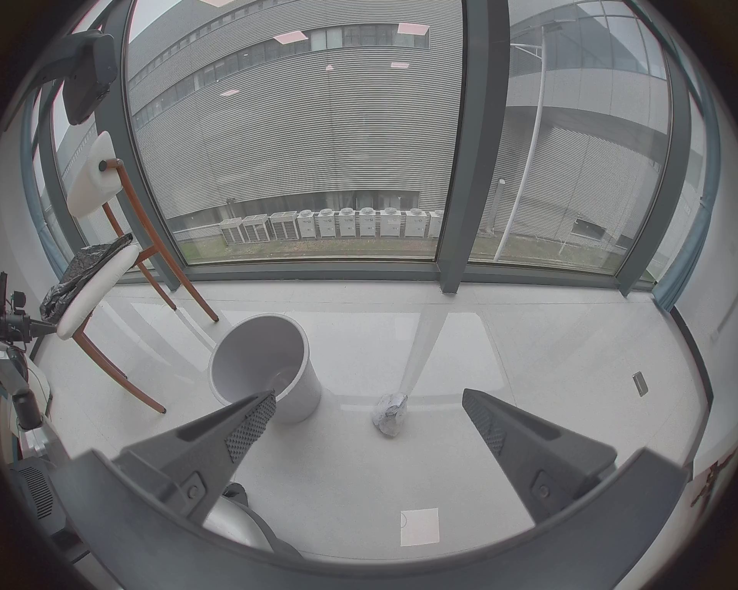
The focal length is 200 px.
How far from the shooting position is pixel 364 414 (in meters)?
0.49

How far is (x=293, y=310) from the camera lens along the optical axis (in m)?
0.75

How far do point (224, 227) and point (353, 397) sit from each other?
0.90 meters

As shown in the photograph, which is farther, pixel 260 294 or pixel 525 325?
pixel 260 294

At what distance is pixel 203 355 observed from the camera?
0.59m

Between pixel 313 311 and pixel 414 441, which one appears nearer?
pixel 414 441

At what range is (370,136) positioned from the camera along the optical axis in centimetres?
54.0

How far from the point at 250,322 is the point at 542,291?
120.2cm

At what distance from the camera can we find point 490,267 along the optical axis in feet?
2.76

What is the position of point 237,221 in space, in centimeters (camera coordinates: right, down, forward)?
(-58.0, -33.0, 74.7)

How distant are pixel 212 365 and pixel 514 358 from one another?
0.86 m

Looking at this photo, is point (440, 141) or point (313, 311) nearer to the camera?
point (440, 141)

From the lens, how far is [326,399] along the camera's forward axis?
51.7 cm

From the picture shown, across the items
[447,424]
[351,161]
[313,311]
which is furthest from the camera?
[313,311]

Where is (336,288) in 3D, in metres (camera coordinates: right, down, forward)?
(-0.138, -0.032, 0.834)

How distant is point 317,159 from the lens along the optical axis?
593mm

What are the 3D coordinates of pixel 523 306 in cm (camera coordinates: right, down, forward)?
(67.0, 4.3, 73.3)

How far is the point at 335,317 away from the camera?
2.374ft

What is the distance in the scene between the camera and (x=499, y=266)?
33.35 inches

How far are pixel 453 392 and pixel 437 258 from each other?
53.4 cm

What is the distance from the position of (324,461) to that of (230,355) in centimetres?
34.9

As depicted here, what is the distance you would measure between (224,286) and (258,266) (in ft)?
0.69

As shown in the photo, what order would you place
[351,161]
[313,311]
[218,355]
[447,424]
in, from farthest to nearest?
[313,311], [351,161], [447,424], [218,355]
